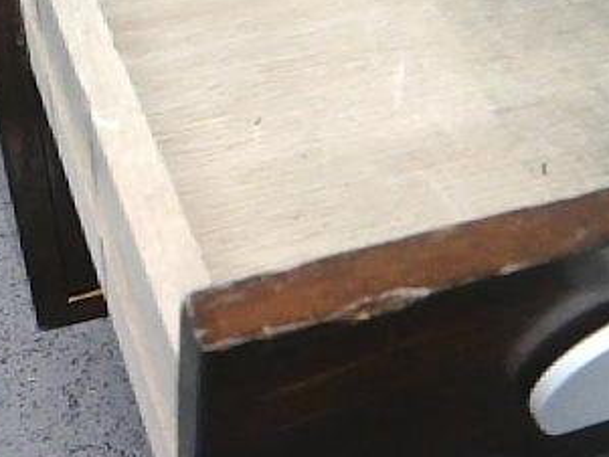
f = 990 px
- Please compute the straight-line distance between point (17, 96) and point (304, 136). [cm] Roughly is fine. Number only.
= 8
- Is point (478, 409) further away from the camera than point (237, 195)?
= No.
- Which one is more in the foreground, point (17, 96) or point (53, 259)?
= point (17, 96)
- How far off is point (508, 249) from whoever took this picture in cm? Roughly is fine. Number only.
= 14
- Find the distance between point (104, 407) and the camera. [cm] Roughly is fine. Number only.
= 33
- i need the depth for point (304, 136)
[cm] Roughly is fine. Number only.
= 26
